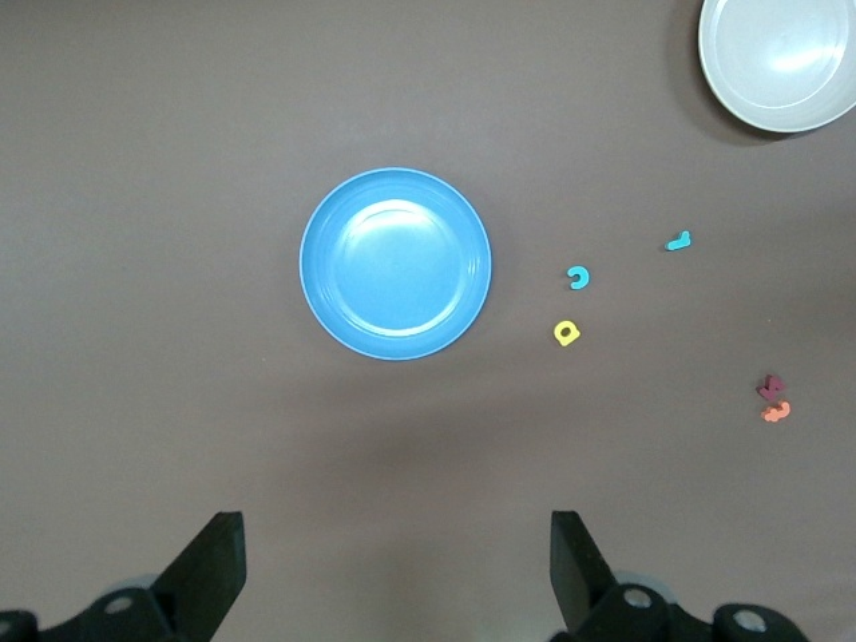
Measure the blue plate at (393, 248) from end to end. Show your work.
Real size ≈ 19.7 cm
Opposite edges: (395, 169), (395, 359)
Apparent size = 359 − 169 = 190 px
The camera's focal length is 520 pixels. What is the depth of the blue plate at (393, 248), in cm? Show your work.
Distance from the camera = focal length × real size ÷ apparent size = 520 × 19.7 ÷ 190 = 53.9 cm
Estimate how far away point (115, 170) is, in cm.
53.0
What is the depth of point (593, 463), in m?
0.602
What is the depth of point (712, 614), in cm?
64.0
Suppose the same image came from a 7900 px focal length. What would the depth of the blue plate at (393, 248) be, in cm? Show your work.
Distance from the camera = focal length × real size ÷ apparent size = 7900 × 19.7 ÷ 190 = 819.1 cm
